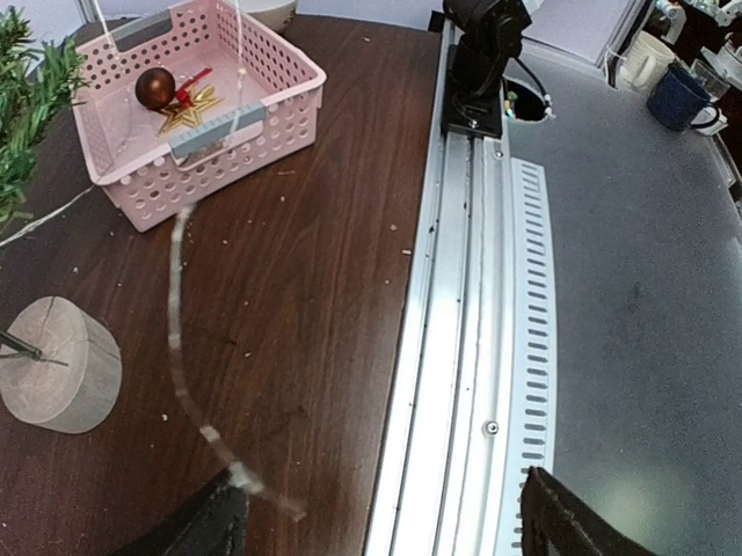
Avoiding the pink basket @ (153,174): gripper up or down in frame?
down

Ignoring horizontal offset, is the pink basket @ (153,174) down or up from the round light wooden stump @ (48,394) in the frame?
up

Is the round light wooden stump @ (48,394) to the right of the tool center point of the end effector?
No.

